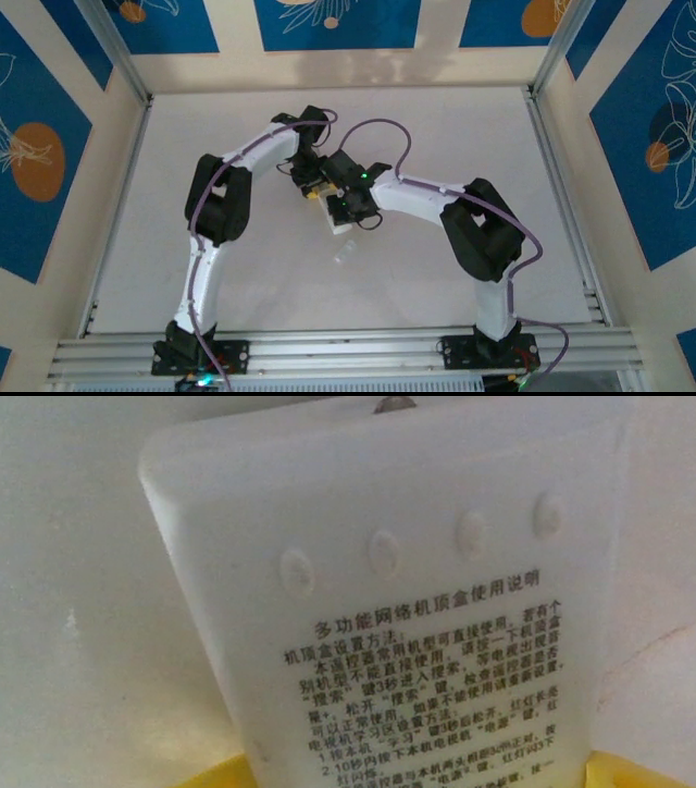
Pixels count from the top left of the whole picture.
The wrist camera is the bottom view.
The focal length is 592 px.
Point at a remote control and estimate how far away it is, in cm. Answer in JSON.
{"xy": [389, 570], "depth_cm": 6.1}
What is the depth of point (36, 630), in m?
0.07
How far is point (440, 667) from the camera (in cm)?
6.9
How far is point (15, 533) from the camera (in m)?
0.07
